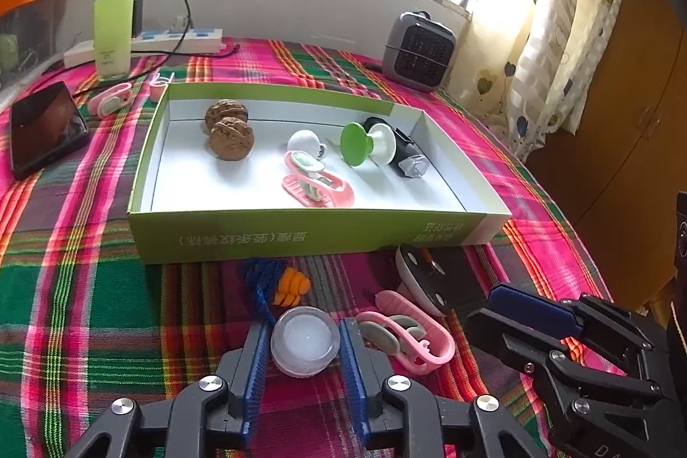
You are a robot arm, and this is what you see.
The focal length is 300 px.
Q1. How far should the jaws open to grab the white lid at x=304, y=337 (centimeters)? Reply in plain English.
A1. Edge to edge, the white lid at x=304, y=337 spans 2.9 cm.

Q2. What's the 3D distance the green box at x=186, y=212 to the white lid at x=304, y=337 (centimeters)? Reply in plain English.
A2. The distance from the green box at x=186, y=212 to the white lid at x=304, y=337 is 6.9 cm.

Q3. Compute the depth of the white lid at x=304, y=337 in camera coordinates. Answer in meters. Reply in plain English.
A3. The white lid at x=304, y=337 sits 0.113 m from the camera.

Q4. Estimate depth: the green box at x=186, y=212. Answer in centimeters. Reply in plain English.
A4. The green box at x=186, y=212 is at a depth of 11.2 cm.

